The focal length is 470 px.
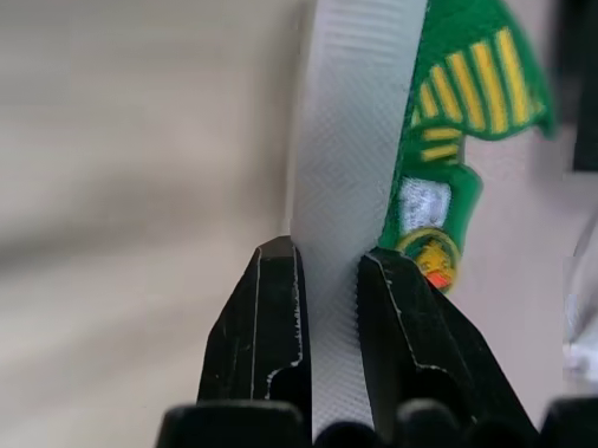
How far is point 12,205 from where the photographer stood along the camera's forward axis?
0.334 ft

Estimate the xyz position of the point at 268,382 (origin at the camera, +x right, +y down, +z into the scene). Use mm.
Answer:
(-4, 21, 60)

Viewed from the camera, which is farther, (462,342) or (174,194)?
(174,194)

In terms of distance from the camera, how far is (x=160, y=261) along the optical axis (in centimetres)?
12.1

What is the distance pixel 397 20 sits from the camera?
8.9 cm

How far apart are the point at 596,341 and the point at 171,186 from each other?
42.6cm

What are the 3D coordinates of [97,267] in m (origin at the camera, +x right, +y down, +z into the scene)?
(-0.050, 0.011, 0.114)

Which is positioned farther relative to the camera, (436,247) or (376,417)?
(436,247)

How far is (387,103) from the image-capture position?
9.2 centimetres

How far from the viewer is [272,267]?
0.085 m

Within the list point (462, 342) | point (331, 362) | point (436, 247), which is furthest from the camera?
point (436, 247)

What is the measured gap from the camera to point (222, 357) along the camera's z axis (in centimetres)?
6.4

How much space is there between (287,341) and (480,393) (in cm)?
2.7

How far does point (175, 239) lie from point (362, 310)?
0.183 ft

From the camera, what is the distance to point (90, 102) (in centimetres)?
10.8

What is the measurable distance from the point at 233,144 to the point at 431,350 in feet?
0.273

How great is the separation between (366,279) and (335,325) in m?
0.014

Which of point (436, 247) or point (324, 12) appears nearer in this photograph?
point (324, 12)

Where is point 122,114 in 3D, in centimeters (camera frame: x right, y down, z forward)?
(-4.2, -2.6, 11.2)

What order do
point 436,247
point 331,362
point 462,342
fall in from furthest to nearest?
point 436,247 > point 331,362 > point 462,342

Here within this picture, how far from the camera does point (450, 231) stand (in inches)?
7.69

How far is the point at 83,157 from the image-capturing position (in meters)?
0.109

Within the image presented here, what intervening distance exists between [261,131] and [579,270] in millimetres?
345
